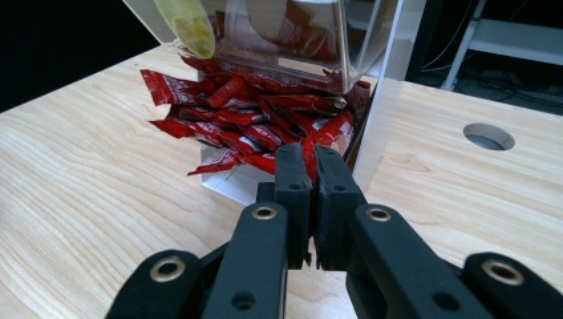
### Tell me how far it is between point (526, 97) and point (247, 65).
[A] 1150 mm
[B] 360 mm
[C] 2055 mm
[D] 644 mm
C

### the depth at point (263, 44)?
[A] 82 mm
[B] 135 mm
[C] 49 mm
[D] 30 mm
B

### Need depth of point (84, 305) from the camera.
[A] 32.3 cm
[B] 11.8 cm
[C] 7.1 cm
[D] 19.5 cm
D

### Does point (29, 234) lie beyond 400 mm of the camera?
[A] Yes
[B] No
B

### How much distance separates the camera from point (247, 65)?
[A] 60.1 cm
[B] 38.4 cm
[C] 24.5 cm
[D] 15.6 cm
D

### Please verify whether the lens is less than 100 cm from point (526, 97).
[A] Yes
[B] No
B

